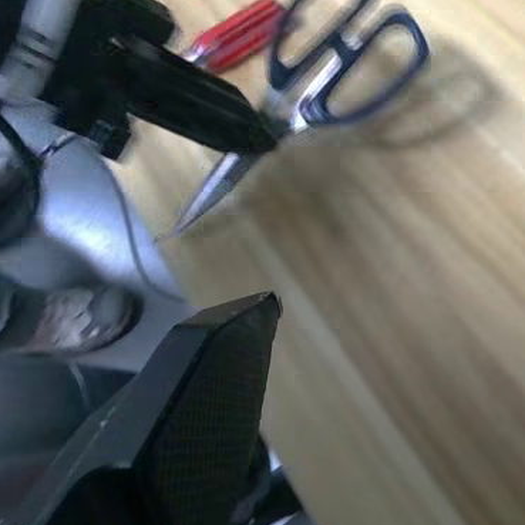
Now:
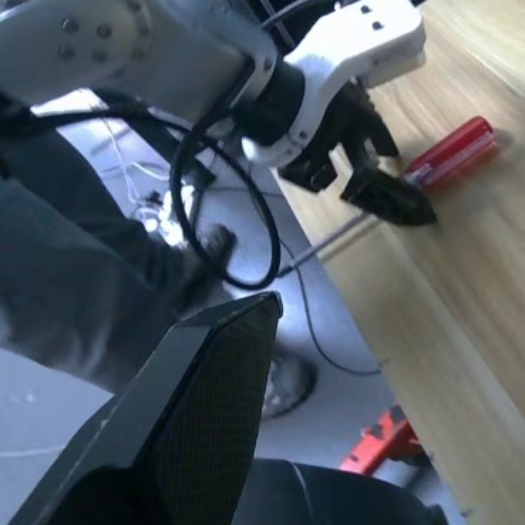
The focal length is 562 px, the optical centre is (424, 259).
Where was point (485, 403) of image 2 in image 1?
[257, 272]
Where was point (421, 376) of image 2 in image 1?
[194, 250]
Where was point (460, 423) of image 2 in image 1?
[230, 292]
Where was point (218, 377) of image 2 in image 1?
on the gripper
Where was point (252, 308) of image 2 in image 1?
on the gripper
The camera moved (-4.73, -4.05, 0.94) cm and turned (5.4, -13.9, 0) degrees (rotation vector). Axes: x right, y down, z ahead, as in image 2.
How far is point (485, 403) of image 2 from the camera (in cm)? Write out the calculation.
Same point in image 1: (257, 272)
Lens distortion: small
With the camera's turn undone = (257, 272) rotated by (-5.4, 13.9, 0) degrees = (397, 324)
Disparity in x = 397 - 485 = -88 px
Pixels from centre = 397 - 424 = -27 px
Depth = (focal length × move right - pixels from centre × move ahead) / disparity = (562 × (-4.73) - (-27) × 0.94) / (-88) = (-2658.26 - (-25.38)) / (-88) = -2632.88 / (-88) = 29.9 cm
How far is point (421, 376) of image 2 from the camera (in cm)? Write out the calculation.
Same point in image 1: (194, 250)
Lens distortion: small
With the camera's turn undone = (194, 250) rotated by (-5.4, 13.9, 0) degrees = (341, 302)
Disparity in x = 341 - 421 = -80 px
Pixels from centre = 341 - 424 = -83 px
Depth = (focal length × move right - pixels from centre × move ahead) / disparity = (562 × (-4.73) - (-83) × 0.94) / (-80) = (-2658.26 - (-78.02)) / (-80) = -2580.24 / (-80) = 32.3 cm
